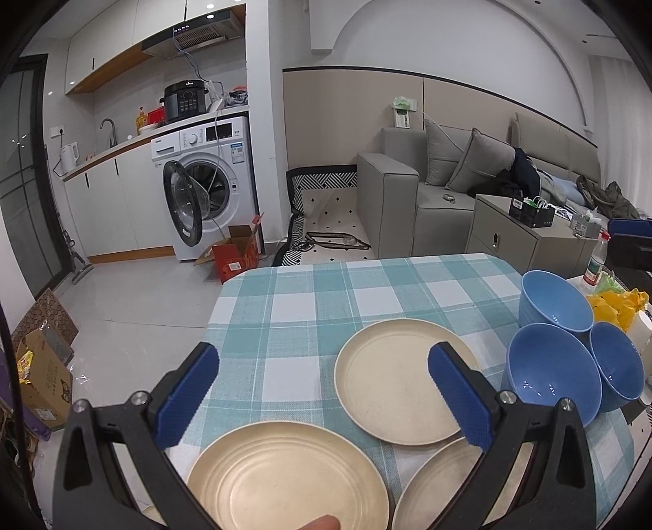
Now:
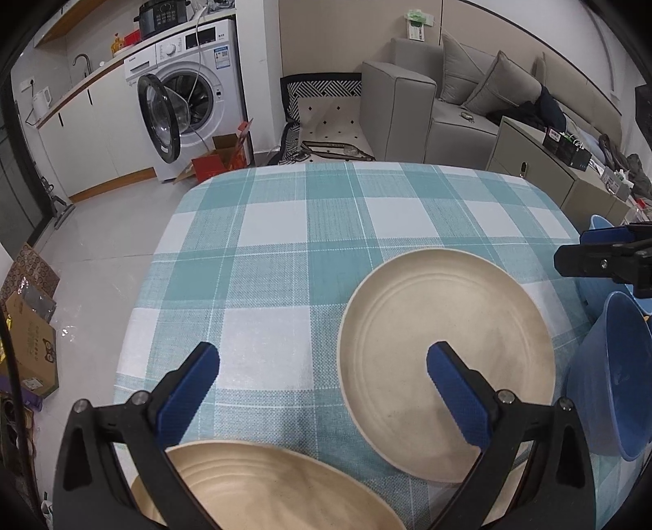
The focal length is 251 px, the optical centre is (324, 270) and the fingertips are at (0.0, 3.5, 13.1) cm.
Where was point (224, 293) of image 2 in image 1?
[264, 349]
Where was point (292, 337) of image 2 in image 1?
[308, 373]
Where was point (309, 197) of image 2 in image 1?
[316, 290]
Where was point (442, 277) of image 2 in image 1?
[401, 336]
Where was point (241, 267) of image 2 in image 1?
[274, 335]
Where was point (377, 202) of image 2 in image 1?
[362, 291]
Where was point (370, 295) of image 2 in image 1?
[354, 347]
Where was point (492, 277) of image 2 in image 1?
[437, 333]
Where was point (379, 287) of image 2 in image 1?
[359, 343]
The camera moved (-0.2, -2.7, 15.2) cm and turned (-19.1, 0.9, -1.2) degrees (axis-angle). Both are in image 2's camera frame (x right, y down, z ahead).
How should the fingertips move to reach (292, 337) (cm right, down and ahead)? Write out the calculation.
In image 1: (308, 373)
Lens distortion: too large to triangulate
Depth ≈ 19.6 cm
Right of the camera ≈ -2.6 cm
Down from the camera ≈ 5.4 cm
Offset = (right, down, depth) - fingertips = (-2.6, 5.4, 19.6) - (0.0, 3.5, 13.1) = (-2.6, 1.9, 6.5) cm
Is that point where the fingertips would close? no
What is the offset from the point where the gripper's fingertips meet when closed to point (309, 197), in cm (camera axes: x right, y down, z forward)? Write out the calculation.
In image 1: (316, 290)
Lens distortion: small
Without the rotation = (316, 290) rotated by (19.1, -0.9, 1.2) degrees = (312, 205)
Parallax in y = 205 - 197 = 8 px, too small to triangulate
Depth ≈ 31.1 cm
Right of the camera ≈ -1.8 cm
Down from the camera ≈ -9.5 cm
Offset = (right, down, depth) - fingertips = (-1.8, -9.5, 31.1) - (0.0, 3.5, 13.1) = (-1.8, -13.0, 18.0) cm
Is that point where the fingertips would close? no
